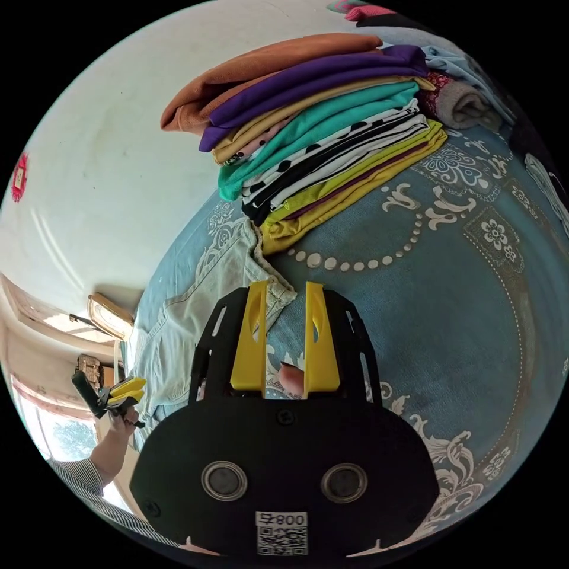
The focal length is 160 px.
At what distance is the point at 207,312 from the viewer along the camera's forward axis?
37.8 cm

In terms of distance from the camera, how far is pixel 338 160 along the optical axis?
0.667 ft

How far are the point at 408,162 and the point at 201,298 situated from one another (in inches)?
21.89

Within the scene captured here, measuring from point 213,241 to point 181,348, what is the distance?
34.8 centimetres

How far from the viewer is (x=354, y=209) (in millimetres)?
240

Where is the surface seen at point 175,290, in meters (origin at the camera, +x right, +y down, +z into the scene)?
(-0.425, 0.007, 0.550)

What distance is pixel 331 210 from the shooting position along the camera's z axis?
252mm

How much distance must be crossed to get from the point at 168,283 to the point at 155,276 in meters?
0.32

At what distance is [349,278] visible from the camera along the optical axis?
21.7 centimetres

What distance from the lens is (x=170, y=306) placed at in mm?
432

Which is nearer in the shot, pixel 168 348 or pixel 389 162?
pixel 389 162

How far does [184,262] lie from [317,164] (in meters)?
0.57

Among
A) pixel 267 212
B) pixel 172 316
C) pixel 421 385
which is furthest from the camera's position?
pixel 172 316

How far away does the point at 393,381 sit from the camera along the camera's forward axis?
14.8 centimetres

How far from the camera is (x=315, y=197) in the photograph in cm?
24.0

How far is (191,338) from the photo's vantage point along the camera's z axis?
15.81 inches

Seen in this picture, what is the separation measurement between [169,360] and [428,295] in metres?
0.71

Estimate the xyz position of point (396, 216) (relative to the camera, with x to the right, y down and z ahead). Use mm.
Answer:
(161, -105, 198)

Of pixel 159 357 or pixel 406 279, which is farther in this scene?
pixel 159 357

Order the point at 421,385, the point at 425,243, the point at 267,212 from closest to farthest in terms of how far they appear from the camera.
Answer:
the point at 421,385, the point at 425,243, the point at 267,212

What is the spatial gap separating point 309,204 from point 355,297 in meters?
0.17

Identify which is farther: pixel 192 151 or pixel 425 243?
pixel 192 151

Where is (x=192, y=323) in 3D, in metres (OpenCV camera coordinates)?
(-0.266, 0.098, 0.416)
